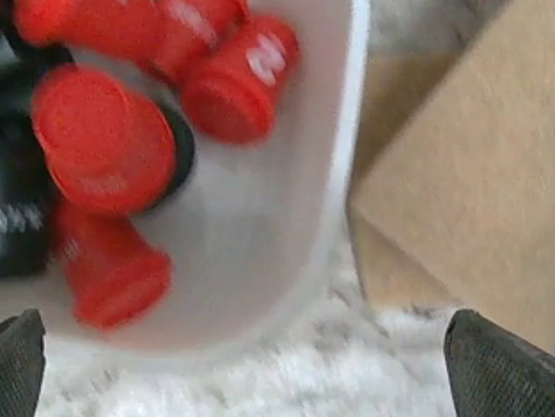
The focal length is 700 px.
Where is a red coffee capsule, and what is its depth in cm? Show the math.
Pixel: (229, 94)
Opposite edges: (216, 136), (264, 14)
Apparent span = √((264 - 216)² + (136 - 14)²) = 131 px
Actual span ≈ 4.7 cm
Depth = focal length · actual span / apparent span = 700 · 4.7 / 131 = 25.1 cm
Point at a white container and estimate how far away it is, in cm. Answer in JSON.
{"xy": [249, 229], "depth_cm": 25.7}
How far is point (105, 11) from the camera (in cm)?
21.9
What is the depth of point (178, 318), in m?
0.248
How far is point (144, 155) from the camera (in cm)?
19.0
